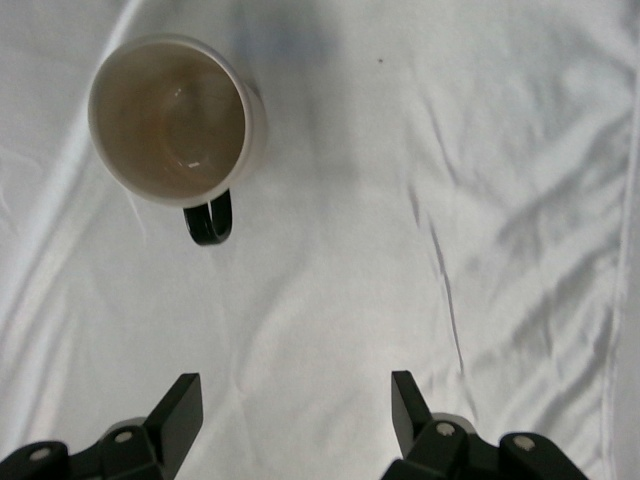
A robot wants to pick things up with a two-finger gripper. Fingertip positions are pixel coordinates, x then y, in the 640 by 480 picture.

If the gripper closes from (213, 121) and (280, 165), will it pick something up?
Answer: Yes

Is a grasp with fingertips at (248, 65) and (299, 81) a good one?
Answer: No

